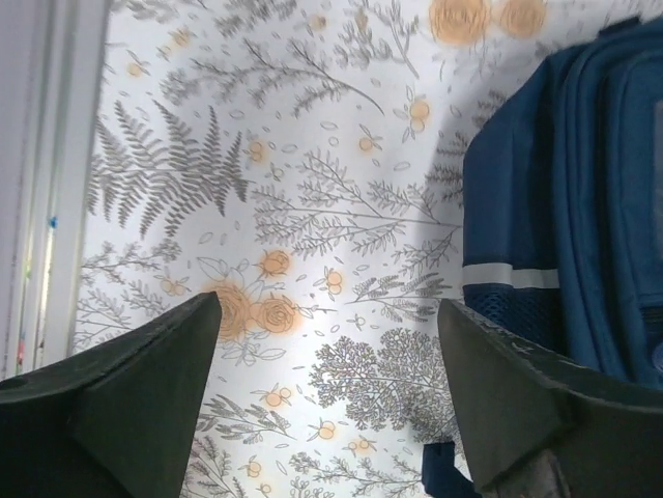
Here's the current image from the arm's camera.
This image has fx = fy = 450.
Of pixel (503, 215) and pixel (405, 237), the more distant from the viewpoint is pixel (405, 237).
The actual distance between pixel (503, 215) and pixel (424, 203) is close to 7.4 cm.
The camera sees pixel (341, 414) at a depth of 33.7 cm.
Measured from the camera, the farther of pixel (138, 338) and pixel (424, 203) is pixel (424, 203).
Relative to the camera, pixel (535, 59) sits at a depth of 29.2 cm.
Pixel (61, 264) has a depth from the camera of 35.4 cm.
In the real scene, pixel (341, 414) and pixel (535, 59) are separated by 28.4 cm, point to point.
